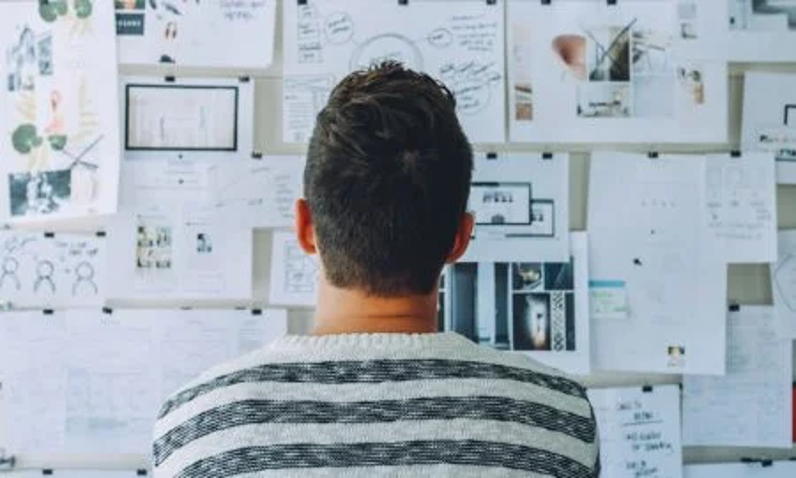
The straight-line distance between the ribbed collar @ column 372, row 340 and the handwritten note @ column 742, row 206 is 89 cm.
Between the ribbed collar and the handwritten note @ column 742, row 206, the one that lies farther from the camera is the handwritten note.
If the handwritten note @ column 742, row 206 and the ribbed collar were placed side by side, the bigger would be the ribbed collar.
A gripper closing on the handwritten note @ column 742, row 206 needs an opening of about 10 cm.
